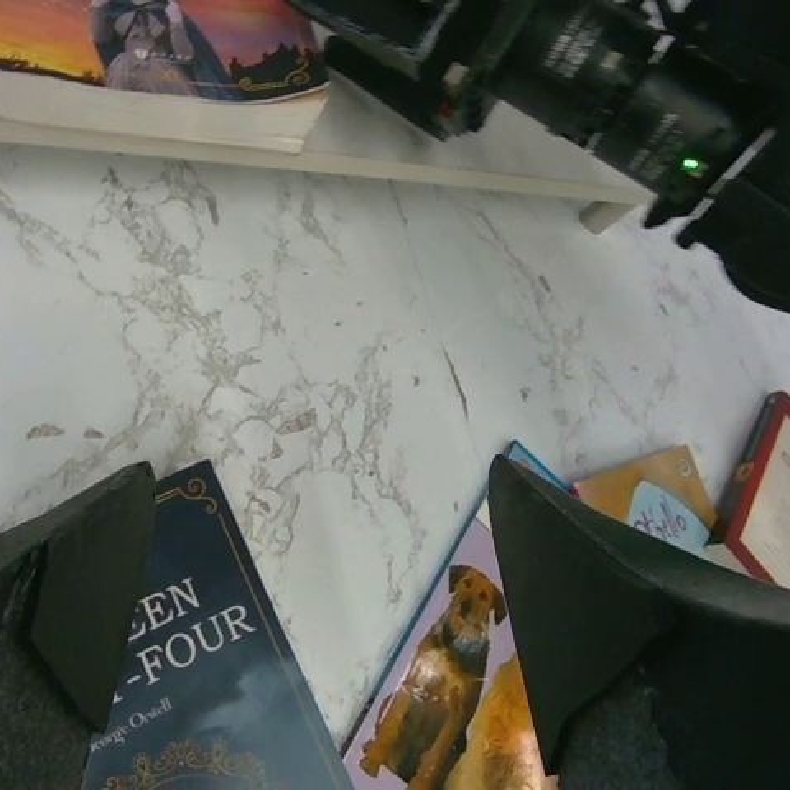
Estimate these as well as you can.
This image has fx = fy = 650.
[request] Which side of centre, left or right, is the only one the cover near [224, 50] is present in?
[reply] left
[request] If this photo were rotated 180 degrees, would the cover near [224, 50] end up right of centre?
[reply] yes
